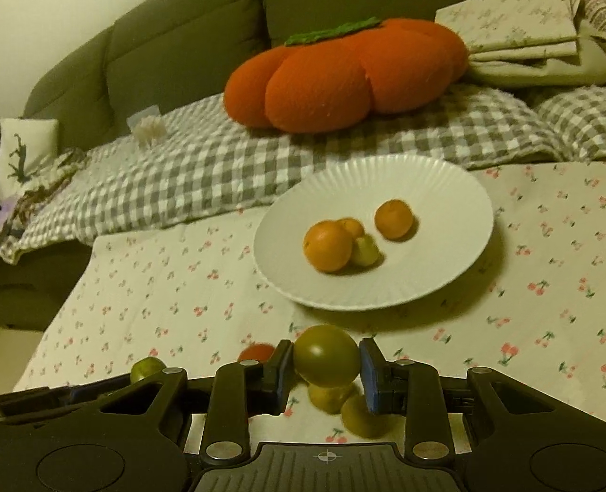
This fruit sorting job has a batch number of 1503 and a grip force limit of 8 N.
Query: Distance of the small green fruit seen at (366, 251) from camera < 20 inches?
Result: Yes.
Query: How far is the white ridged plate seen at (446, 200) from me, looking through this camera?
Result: 12.0 inches.
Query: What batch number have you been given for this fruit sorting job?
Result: 1503
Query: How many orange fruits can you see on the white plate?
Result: Three
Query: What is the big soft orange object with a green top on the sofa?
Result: A pumpkin-shaped cushion
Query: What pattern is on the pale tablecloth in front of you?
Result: It has small red cherry-like prints scattered over it.
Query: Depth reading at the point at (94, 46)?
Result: 37.7 inches.
